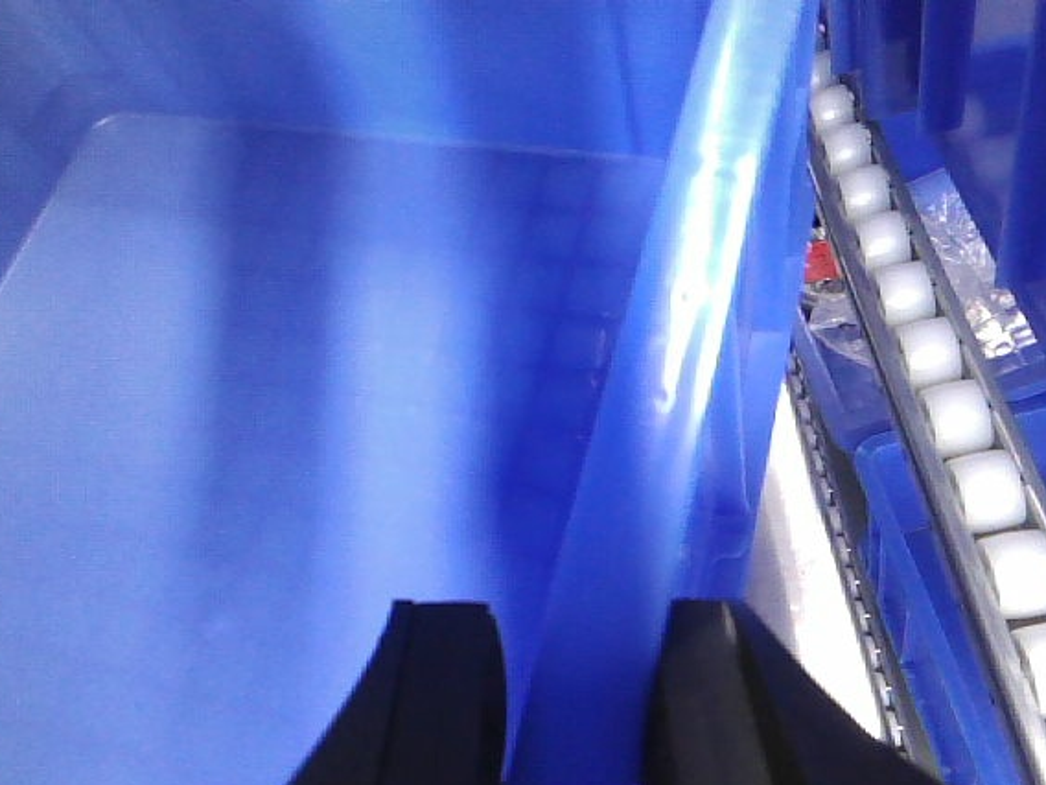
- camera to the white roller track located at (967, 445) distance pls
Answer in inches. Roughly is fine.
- 15 in or so.
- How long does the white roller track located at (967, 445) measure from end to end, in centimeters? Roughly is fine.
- It's 3 cm long.
